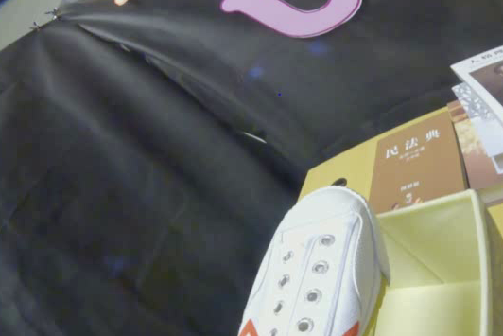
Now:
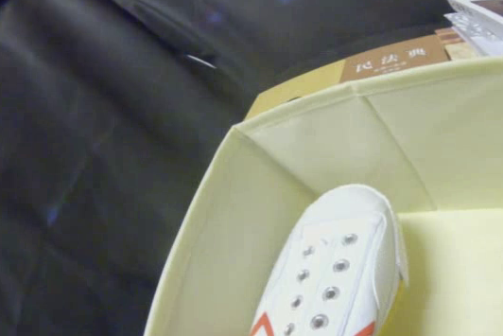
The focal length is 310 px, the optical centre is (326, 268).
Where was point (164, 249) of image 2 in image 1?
[239, 309]
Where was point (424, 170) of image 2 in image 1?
[428, 260]
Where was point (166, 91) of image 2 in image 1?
[229, 170]
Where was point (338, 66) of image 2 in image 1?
[372, 149]
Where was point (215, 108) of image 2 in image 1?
[273, 186]
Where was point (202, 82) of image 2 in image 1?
[259, 160]
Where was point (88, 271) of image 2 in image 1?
[171, 326]
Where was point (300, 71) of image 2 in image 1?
[343, 147]
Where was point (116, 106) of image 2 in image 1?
[186, 184]
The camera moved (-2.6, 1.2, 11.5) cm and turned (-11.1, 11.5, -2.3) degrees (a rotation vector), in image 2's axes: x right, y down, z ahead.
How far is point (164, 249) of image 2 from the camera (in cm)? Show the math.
Match in image 1: (239, 309)
Lens distortion: too large to triangulate
Depth by eye ≈ 67.4 cm
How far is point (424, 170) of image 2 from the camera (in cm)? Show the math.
Match in image 1: (428, 260)
Lens distortion: too large to triangulate
Depth by eye ≈ 20.3 cm
